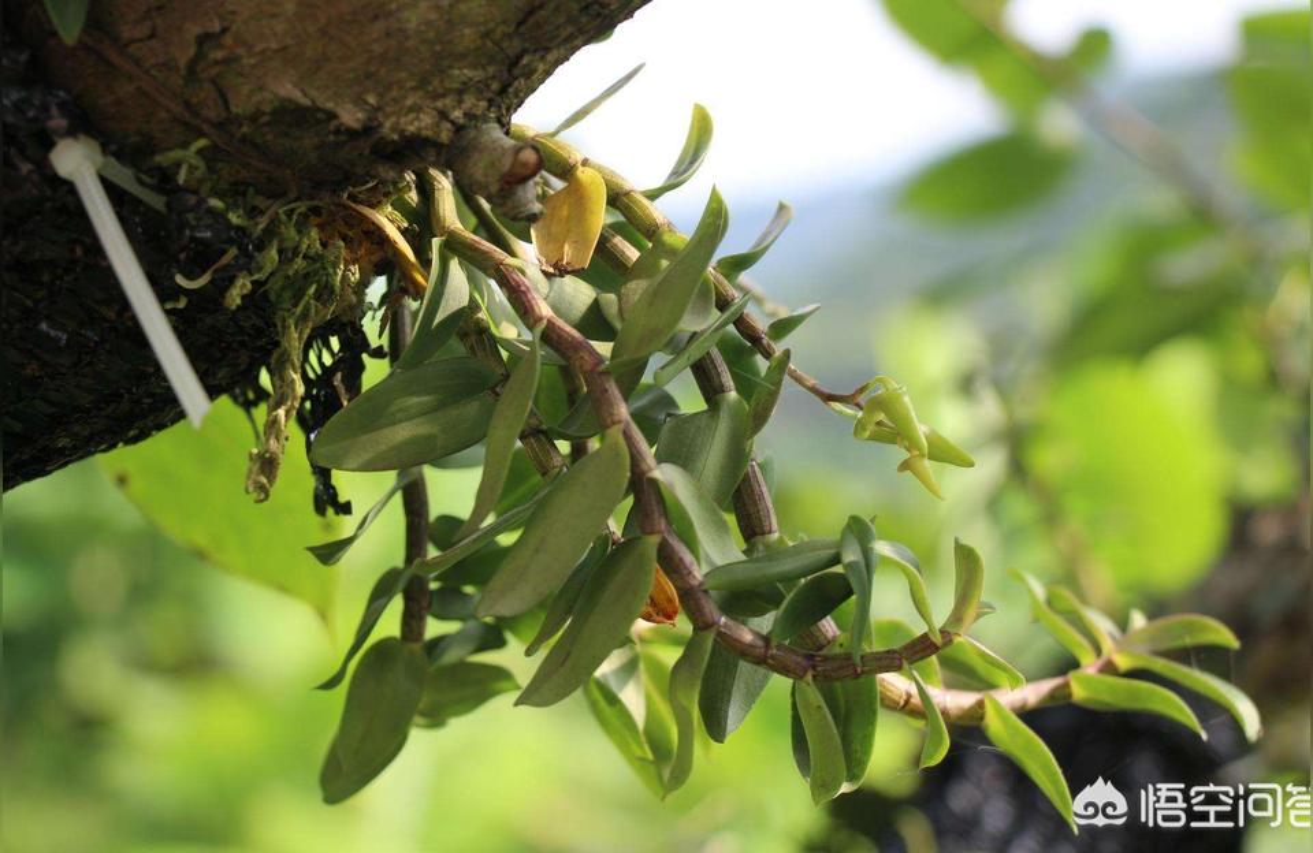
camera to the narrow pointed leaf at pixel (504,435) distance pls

~35.5 centimeters

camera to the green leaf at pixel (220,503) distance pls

~52.6 centimeters

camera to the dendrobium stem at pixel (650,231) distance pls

~40.7 centimeters

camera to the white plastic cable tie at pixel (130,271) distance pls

~35.6 centimeters

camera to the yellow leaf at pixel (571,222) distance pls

~39.7 centimeters

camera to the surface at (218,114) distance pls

~35.7 centimeters

